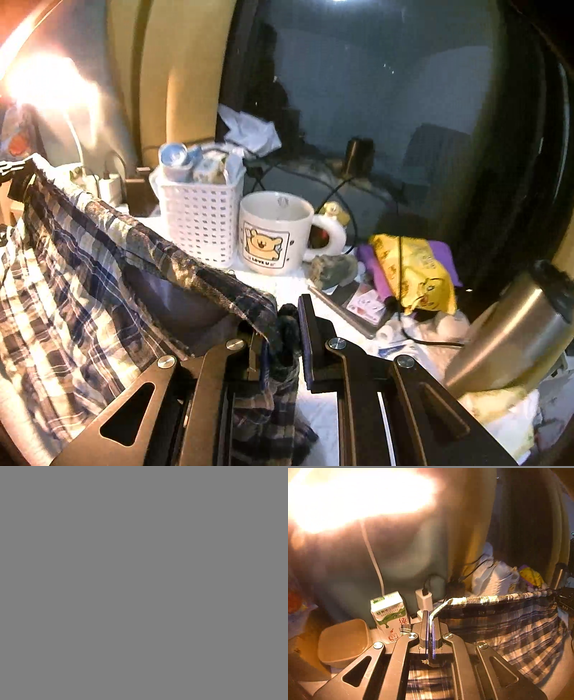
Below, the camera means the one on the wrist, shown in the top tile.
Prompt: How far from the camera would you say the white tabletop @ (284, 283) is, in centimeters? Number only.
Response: 27.5

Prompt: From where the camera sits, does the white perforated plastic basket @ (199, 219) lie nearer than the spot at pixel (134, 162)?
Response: Yes.

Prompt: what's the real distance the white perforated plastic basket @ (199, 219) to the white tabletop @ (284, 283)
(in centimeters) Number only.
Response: 12.9

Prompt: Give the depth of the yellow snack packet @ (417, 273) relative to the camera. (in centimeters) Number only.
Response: 22.7

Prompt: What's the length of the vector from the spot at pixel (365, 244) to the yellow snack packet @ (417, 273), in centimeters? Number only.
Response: 11.4

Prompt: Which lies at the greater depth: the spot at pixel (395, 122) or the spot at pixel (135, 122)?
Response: spot at pixel (395, 122)

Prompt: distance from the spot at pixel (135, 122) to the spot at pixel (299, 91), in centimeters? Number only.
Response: 26.8

